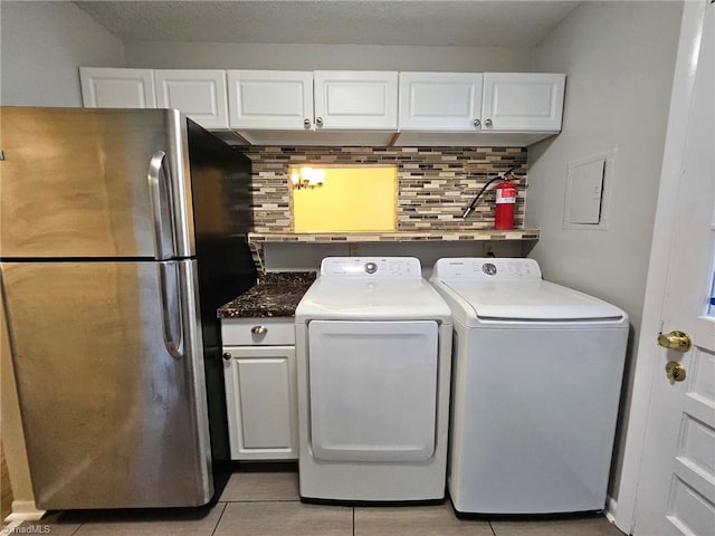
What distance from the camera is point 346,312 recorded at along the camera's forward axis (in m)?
1.22

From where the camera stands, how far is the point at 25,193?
1.09 meters

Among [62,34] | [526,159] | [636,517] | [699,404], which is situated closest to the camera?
[699,404]

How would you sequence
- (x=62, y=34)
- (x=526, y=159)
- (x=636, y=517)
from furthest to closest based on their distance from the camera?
(x=526, y=159) > (x=62, y=34) > (x=636, y=517)

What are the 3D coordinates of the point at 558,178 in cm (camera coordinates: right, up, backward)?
(111, 50, -167)

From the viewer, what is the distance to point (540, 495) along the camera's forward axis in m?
1.28

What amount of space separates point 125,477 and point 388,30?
2.52m

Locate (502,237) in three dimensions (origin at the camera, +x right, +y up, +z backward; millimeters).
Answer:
(858, 182, -1790)

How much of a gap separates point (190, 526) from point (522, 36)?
299 centimetres

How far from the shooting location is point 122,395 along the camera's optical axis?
1222 millimetres

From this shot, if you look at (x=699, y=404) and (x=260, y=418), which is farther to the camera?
(x=260, y=418)

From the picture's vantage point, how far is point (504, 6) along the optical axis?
149 cm

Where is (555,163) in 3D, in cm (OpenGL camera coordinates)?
(111, 58, -168)

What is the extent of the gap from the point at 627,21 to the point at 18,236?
2494 mm

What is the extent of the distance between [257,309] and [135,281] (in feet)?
1.58

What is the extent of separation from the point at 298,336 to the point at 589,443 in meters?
1.27

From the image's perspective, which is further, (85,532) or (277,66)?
(277,66)

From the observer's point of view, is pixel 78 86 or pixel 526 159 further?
pixel 526 159

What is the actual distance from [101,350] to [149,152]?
790mm

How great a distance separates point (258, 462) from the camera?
5.35 feet

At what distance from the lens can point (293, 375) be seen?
1.46 metres

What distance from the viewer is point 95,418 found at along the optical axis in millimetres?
1237

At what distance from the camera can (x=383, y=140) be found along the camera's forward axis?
183cm
